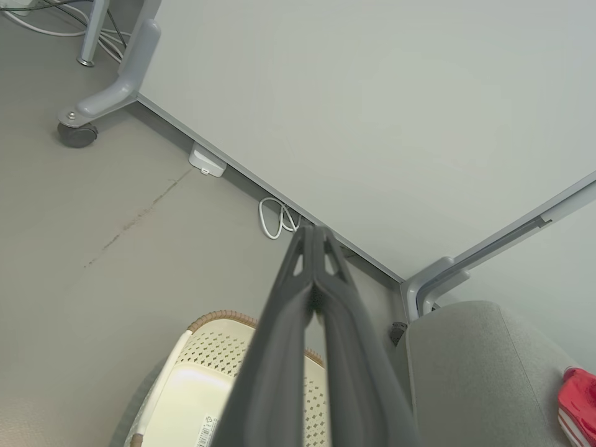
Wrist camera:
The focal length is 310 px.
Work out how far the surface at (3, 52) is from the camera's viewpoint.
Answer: Close to 65.6 centimeters.
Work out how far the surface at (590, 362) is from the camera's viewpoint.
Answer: Close to 104.8 centimeters.
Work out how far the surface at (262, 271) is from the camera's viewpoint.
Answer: Close to 73.3 centimeters.
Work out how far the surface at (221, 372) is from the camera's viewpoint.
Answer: Close to 51.8 centimeters.
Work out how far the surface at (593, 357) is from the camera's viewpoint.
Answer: Close to 103.4 centimeters.
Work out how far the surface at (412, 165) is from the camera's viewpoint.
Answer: Close to 71.6 centimeters.
